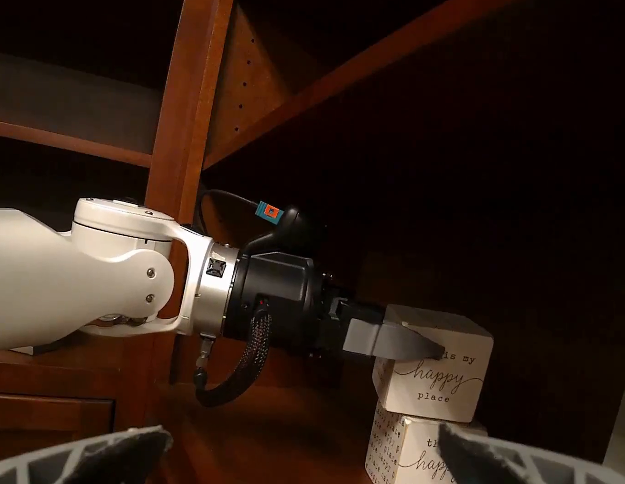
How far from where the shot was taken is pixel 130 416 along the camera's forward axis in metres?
0.576

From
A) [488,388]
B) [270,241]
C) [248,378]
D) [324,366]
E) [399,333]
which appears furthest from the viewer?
[324,366]

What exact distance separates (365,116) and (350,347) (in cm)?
15.8

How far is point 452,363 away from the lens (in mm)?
341

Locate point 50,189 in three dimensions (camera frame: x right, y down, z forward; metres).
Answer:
(-0.451, -0.099, 0.747)

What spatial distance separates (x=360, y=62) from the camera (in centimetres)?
26.0

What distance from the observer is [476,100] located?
257mm

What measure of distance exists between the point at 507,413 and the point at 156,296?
361 millimetres

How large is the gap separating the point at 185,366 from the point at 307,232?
347 millimetres

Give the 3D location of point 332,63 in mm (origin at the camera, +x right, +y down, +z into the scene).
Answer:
(31, -275, 707)

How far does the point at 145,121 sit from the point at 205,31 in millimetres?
293

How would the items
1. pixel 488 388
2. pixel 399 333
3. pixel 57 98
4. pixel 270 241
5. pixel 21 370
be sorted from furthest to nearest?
pixel 57 98 → pixel 21 370 → pixel 488 388 → pixel 270 241 → pixel 399 333

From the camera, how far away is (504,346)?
17.95 inches

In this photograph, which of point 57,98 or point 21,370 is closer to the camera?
point 21,370

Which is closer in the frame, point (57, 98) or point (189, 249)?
point (189, 249)

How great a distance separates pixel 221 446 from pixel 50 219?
1.836ft

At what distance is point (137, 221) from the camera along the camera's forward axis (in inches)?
12.90

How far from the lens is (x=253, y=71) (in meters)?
0.647

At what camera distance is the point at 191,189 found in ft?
1.936

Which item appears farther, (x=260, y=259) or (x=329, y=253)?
(x=329, y=253)

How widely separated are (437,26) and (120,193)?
73.1 centimetres

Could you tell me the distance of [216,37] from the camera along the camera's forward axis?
613 mm

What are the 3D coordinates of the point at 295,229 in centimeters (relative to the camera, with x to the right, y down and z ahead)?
(-1.3, -1.1, 35.1)
